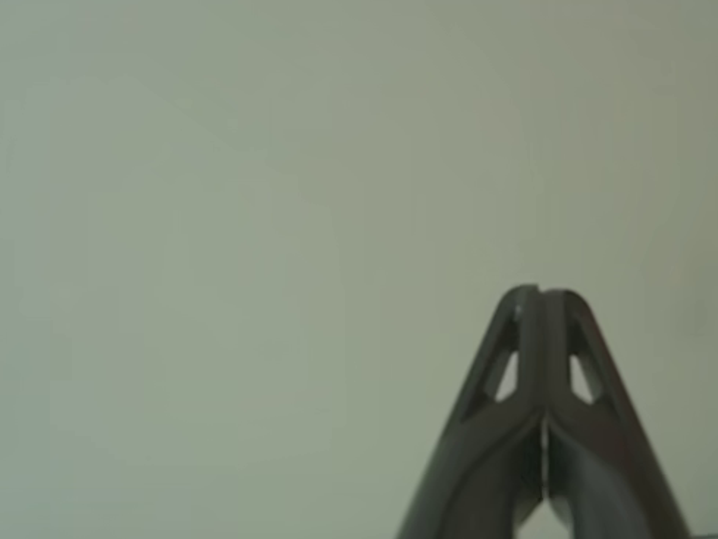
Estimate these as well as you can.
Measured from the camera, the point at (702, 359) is 72.4 cm away.
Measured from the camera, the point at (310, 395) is 78.7 cm away.
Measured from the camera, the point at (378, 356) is 75.7 cm away.
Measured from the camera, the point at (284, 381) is 77.9 cm away.
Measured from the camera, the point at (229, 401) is 79.5 cm away.
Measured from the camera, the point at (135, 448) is 83.8 cm away.
